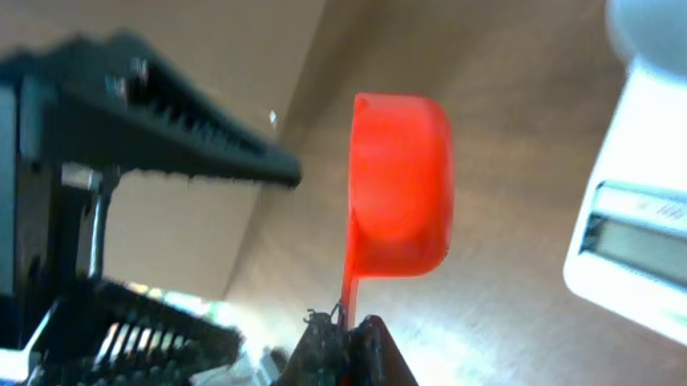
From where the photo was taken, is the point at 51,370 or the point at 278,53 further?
the point at 278,53

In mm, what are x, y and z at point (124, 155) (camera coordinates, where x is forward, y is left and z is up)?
(119, 60, 10)

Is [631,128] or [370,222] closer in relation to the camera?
[370,222]

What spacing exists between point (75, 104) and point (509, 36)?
1.160 feet

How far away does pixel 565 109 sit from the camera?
29.3 centimetres

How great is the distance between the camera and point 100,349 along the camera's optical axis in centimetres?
19.0

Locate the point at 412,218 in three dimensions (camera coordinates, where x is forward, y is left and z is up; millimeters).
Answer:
(96, -16, -6)

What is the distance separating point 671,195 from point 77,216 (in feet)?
0.862

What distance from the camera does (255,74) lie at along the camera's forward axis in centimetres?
88.5

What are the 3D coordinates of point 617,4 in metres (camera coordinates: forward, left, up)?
(0.181, -0.120, 0.083)

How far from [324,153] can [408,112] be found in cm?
56.2

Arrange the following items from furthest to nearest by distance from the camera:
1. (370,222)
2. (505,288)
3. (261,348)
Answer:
(261,348) → (505,288) → (370,222)

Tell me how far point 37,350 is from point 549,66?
0.347 meters

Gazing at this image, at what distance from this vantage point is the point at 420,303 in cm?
36.9

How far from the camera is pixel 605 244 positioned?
0.224 m

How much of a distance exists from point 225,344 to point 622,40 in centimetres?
21.7

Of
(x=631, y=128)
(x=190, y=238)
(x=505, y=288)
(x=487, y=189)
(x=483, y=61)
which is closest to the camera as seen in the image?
(x=631, y=128)

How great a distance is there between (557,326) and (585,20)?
21.4cm

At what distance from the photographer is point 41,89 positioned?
0.099 metres

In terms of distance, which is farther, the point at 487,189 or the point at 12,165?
the point at 487,189

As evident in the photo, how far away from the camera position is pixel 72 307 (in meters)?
0.188

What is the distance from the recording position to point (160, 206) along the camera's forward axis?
0.853m

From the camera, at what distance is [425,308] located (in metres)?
0.362
